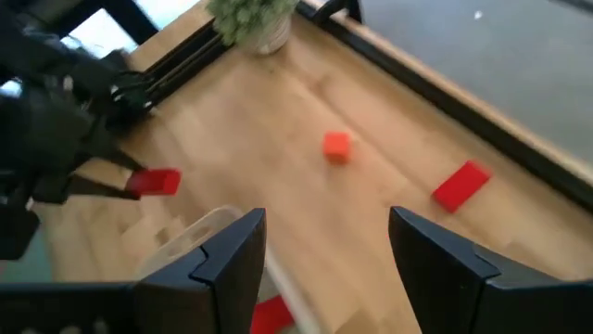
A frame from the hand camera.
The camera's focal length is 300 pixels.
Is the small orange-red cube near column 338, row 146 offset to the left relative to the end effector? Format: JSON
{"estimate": false}

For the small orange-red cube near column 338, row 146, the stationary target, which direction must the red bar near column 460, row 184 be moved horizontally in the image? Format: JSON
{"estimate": "left"}

